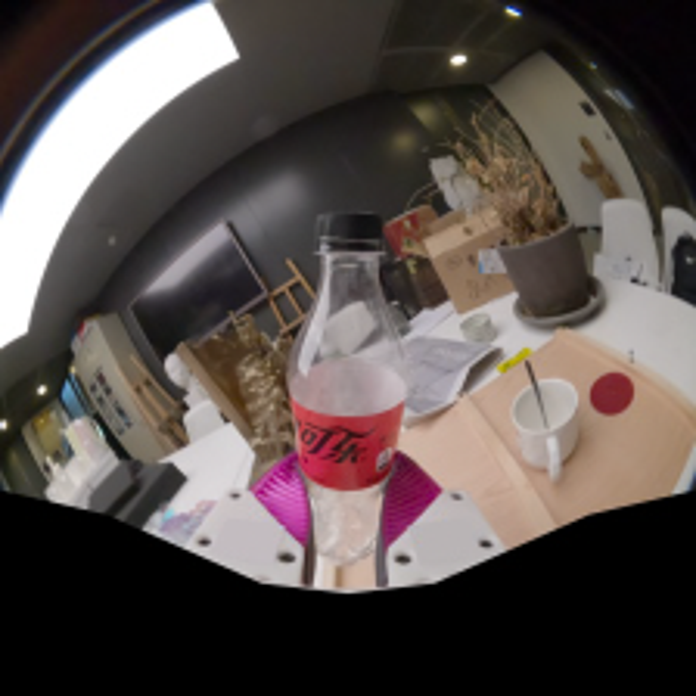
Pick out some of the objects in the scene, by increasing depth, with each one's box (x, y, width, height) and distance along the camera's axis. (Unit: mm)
- white mug: [510, 379, 68, 103]; 228 mm
- potted dried plant: [444, 103, 146, 214]; 412 mm
- small glass cup: [460, 314, 37, 28]; 593 mm
- cardboard box: [423, 211, 90, 103]; 767 mm
- white plaster bust: [165, 354, 46, 53]; 2222 mm
- black television screen: [130, 224, 137, 136]; 2318 mm
- wooden easel: [130, 354, 60, 97]; 2329 mm

